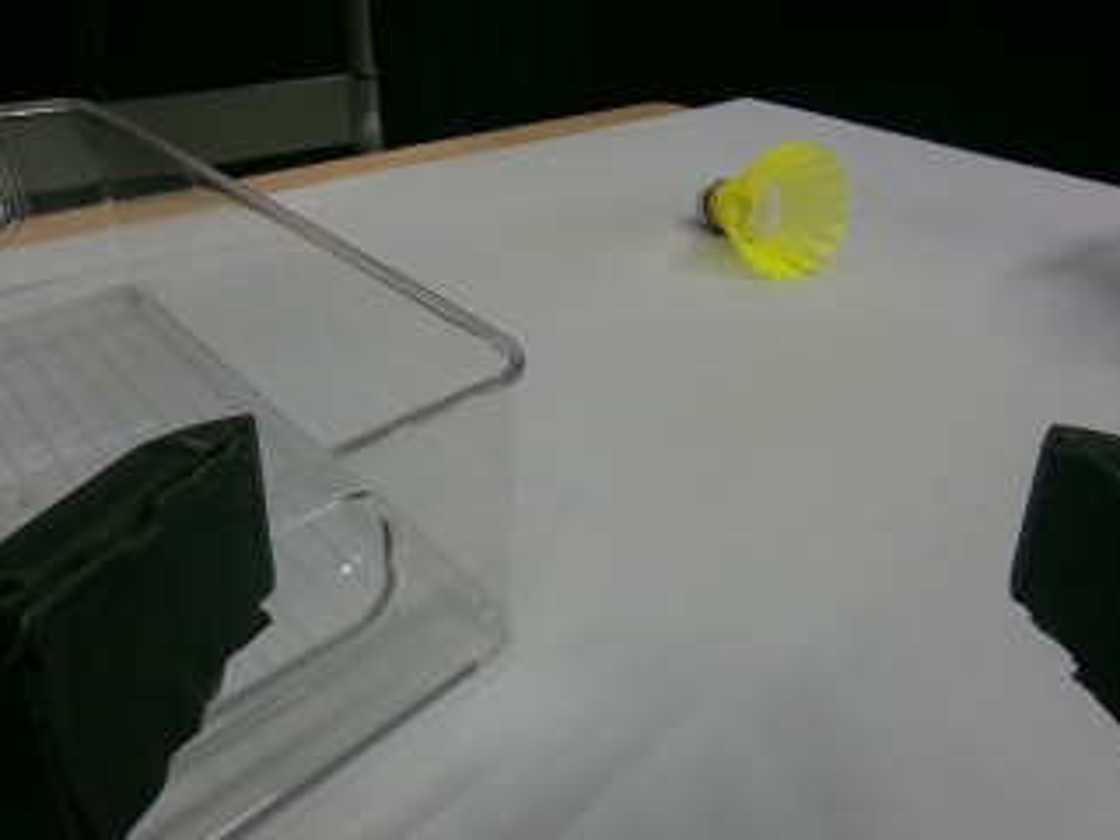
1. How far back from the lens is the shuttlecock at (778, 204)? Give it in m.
0.381 m.
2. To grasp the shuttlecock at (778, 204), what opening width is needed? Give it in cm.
6.5 cm.
